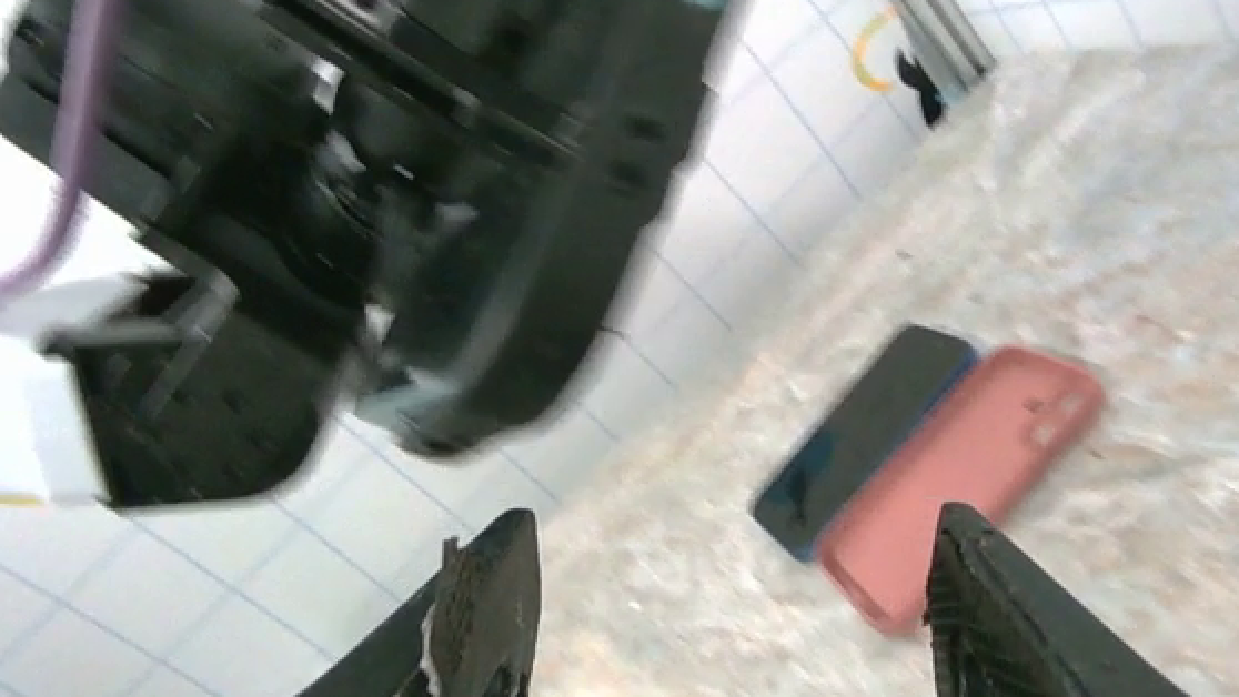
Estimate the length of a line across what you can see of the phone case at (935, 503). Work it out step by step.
Physical size ≈ 15.2 cm
Opposite edges: (850, 600), (1061, 360)
Size in pixels = √((1061 − 850)² + (600 − 360)²) = 320 px
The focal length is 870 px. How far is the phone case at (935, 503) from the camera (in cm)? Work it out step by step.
Distance = focal length × physical size / size in pixels = 870 × 15.2 / 320 = 41.3 cm
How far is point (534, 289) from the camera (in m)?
0.076
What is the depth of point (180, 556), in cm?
65.0
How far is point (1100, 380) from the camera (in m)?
0.402
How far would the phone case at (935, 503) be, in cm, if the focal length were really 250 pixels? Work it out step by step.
Distance = focal length × physical size / size in pixels = 250 × 15.2 / 320 = 11.9 cm
